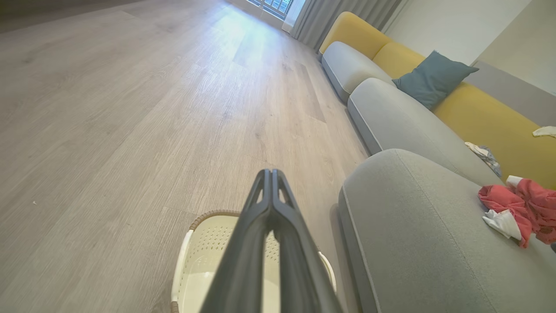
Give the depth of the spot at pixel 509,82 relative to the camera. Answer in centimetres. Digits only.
145.6
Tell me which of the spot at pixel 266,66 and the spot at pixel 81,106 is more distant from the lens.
spot at pixel 266,66
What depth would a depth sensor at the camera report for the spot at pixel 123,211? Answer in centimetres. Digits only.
49.8
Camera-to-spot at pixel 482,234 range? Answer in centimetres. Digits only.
42.3
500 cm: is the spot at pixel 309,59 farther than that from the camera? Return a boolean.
false
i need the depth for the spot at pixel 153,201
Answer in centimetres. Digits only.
54.7
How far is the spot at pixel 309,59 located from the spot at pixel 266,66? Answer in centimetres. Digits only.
117.7
